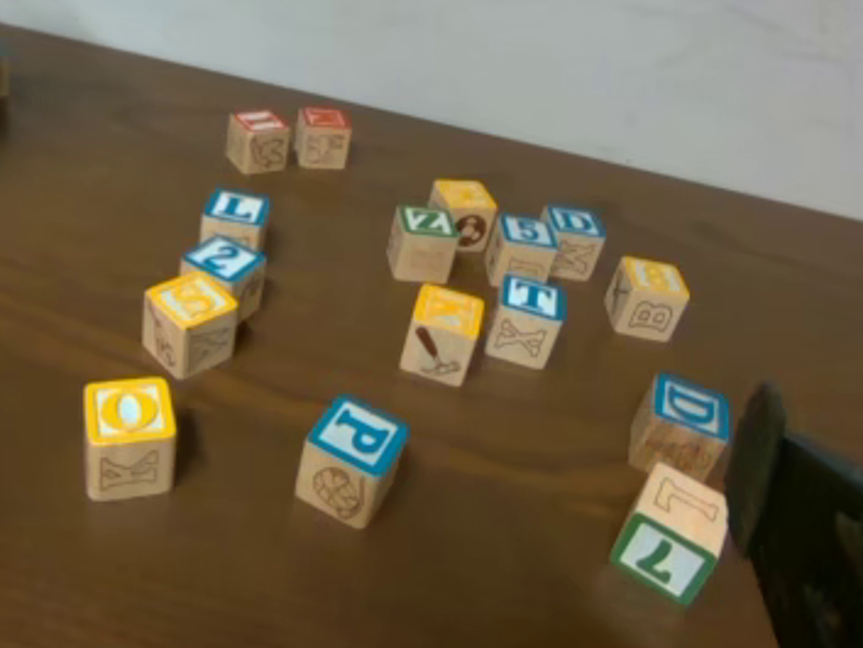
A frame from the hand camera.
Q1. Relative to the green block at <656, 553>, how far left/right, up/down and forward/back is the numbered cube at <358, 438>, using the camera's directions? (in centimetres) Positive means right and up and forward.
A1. -10.7, 4.2, -0.1

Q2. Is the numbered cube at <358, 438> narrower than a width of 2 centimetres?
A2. no

